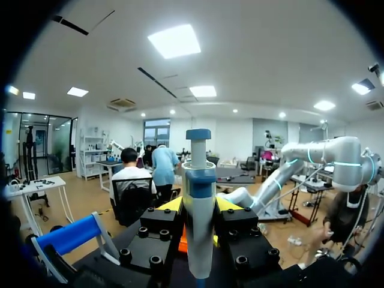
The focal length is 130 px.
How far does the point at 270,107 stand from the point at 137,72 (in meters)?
3.846

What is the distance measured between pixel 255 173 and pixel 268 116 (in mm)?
2335

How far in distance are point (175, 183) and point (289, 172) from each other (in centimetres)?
361.1

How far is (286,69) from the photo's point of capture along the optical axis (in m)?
1.523

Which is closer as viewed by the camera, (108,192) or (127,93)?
(108,192)

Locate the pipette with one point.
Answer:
(199, 222)

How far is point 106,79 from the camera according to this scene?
6.210 feet

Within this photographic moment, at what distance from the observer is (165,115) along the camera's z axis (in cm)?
523.9

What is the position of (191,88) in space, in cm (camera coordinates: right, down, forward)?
(-16.2, -148.2, 283.6)

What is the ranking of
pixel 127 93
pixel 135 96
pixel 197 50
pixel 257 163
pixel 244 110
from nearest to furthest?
pixel 197 50
pixel 127 93
pixel 135 96
pixel 244 110
pixel 257 163

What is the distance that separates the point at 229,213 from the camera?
7.9 centimetres

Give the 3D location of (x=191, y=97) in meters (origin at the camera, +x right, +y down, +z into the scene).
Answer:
(-0.195, -1.538, 3.491)

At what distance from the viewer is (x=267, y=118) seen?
15.702ft

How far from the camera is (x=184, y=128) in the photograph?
5.554 m

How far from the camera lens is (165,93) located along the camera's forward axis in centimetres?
313.1

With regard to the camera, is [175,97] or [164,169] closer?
[164,169]

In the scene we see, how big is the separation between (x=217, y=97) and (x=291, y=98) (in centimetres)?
216.2

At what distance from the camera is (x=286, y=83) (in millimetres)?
1965
